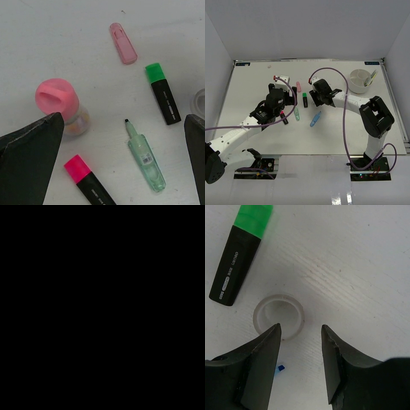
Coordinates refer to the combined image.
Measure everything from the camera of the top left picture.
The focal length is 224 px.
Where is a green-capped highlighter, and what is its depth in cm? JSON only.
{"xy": [162, 93], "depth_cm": 35.9}
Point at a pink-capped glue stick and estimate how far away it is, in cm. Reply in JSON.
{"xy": [60, 104], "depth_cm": 22.9}
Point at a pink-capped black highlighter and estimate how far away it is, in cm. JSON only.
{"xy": [92, 189], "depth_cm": 30.4}
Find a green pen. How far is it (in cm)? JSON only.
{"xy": [145, 156], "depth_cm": 32.5}
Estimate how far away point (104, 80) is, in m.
0.377
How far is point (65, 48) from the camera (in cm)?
39.6
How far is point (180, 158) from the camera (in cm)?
33.8
